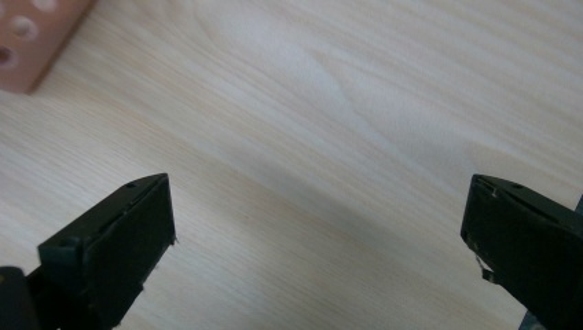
- extra depth of the spot at 329,190 over the spot at 531,281: 78 mm
- the spot at 237,79 z distance from camera: 148 mm
- the spot at 241,227 range from camera: 142 mm
- camera depth of the spot at 239,95: 147 mm
- depth reading for the spot at 311,73: 148 mm
- the spot at 105,61 depth (from camera): 150 mm
- real distance the spot at 105,61 to the spot at 311,73: 104 mm
